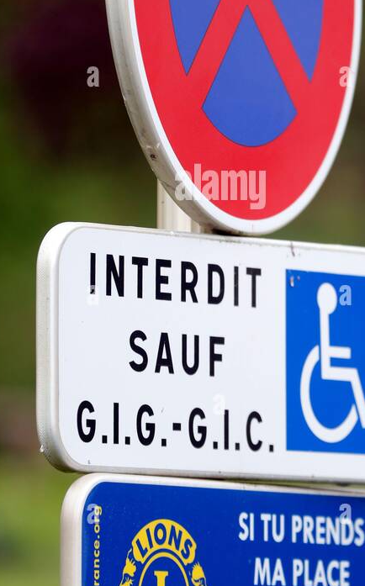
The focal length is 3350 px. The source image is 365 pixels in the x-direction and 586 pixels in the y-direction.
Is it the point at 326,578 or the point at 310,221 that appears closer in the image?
the point at 326,578

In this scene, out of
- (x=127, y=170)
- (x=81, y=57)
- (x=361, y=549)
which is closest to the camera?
(x=361, y=549)

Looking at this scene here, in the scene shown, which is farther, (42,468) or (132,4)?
(42,468)

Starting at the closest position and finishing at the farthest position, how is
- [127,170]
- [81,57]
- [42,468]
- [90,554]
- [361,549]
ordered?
[90,554] < [361,549] < [81,57] < [127,170] < [42,468]

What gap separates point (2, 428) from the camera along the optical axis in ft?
94.8

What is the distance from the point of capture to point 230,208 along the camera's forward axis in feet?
14.6

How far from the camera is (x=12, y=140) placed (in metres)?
25.9

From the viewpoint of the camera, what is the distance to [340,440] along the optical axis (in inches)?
183

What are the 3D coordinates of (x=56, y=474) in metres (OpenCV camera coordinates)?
(-0.99, 1.43, 26.45)

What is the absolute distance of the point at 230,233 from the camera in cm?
450

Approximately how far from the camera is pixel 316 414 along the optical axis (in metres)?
4.60

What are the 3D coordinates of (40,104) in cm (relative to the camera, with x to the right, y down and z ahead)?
(-80, -106, 1884)

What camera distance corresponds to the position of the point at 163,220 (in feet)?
14.6

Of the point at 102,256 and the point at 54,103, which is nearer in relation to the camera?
the point at 102,256

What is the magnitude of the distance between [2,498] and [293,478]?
70.4ft

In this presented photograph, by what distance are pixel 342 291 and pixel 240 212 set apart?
319 millimetres

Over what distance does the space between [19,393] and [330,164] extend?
90.2ft

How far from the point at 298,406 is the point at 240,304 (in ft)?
0.64

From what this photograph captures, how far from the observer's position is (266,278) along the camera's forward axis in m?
4.53

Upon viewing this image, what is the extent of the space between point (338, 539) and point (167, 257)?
0.62 m

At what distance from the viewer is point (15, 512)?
24.7 meters

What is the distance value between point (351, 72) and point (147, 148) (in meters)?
0.83

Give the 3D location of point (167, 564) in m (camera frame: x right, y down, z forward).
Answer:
(-0.02, 0.34, 4.18)
